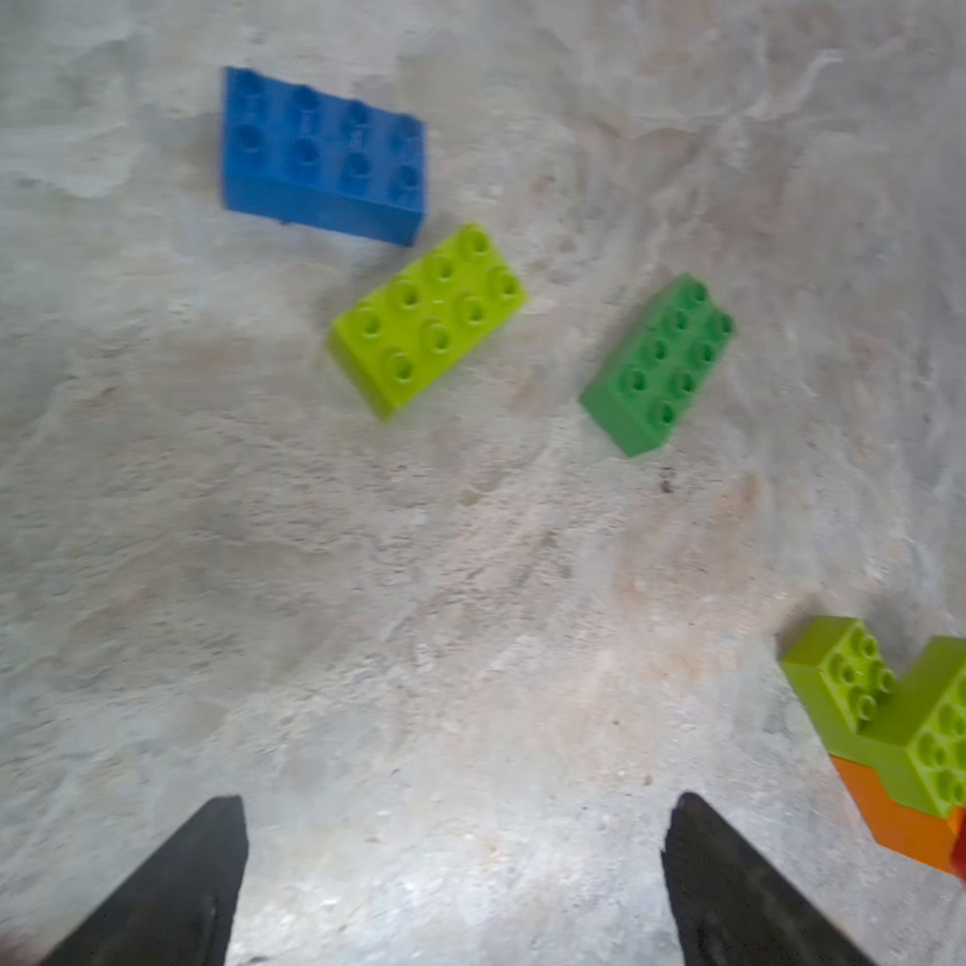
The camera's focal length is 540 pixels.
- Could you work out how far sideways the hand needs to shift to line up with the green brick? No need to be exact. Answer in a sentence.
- The horizontal offset in the image from the tool tip to the green brick is 75 millimetres right.
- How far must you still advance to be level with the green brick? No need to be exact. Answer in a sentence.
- Along where the gripper points, the separation between its tips and the green brick is 137 millimetres.
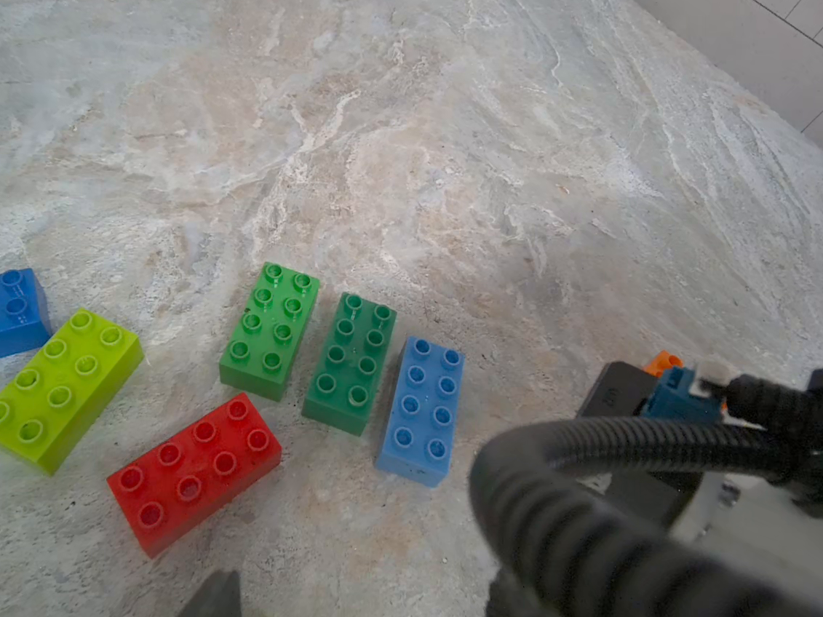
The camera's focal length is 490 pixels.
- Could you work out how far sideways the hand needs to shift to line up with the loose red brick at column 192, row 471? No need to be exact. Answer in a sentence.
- The horizontal offset in the image from the tool tip to the loose red brick at column 192, row 471 is 69 millimetres left.
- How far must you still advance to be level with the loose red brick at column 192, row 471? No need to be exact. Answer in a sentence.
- Along where the gripper points, the separation between its tips and the loose red brick at column 192, row 471 is 86 millimetres.
